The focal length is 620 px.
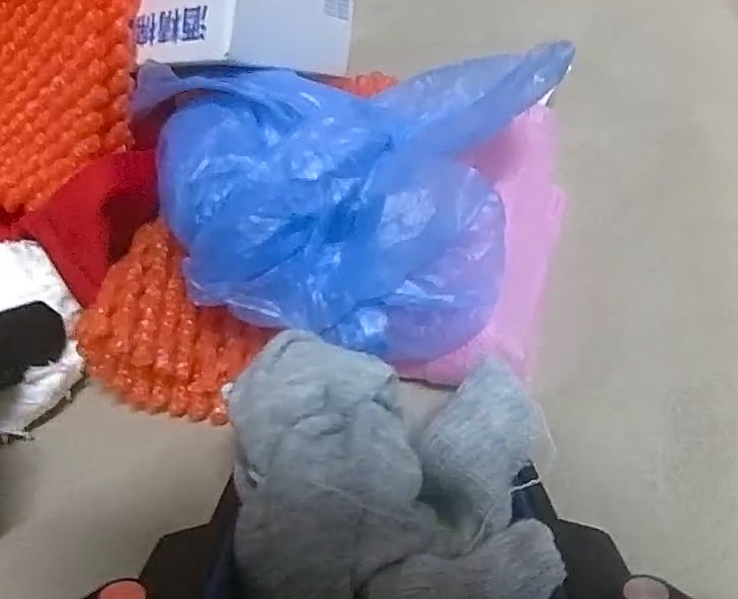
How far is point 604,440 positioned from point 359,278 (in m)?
0.063

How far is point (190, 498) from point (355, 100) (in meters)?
0.100

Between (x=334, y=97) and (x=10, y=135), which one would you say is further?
(x=10, y=135)

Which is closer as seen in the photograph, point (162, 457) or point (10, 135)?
point (162, 457)

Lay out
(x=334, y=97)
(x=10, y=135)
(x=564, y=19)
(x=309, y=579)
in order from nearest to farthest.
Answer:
(x=309, y=579) < (x=334, y=97) < (x=10, y=135) < (x=564, y=19)

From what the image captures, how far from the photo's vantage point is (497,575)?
7.7cm

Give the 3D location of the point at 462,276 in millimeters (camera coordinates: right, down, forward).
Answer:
(19, -5, 128)

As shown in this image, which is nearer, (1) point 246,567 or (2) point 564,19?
(1) point 246,567

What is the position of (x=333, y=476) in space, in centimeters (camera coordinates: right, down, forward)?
(-0.5, 2.6, 9.0)

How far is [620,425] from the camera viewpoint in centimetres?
12.6

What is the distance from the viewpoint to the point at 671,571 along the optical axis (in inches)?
4.02

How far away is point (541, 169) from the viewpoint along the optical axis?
170 millimetres

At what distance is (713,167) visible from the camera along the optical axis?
7.07 inches

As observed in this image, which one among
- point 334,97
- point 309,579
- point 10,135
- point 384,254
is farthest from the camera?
point 10,135

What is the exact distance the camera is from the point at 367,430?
0.096 metres

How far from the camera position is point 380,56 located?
255 mm

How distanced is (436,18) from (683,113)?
0.424ft

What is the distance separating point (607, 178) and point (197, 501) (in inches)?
5.87

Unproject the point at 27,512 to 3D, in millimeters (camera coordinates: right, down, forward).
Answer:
(-85, 52, 131)

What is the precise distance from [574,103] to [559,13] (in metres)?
0.090

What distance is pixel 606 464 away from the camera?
0.395 feet

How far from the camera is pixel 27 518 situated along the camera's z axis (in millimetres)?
130

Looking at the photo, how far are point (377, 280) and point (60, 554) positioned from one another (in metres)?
0.097
